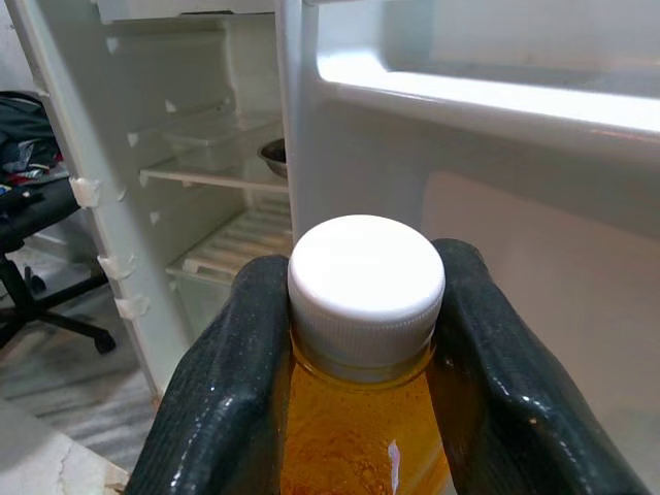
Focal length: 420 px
* **camera-to-white cap at (x=363, y=276) distance (centimeters):** 7
* **the surface at (x=397, y=250) z distance from camera (centimeters):** 8
* **Distance (the surface at (x=504, y=309), the white cap at (x=363, y=276)) (centimeters):** 2
* **camera depth of the surface at (x=504, y=309) (centimeters):** 7
* **more distant: the surface at (x=370, y=418) or the surface at (x=77, y=421):** surface at (x=77, y=421)
* **the surface at (x=496, y=377)-the surface at (x=375, y=92) closer to camera:** surface at (x=496, y=377)
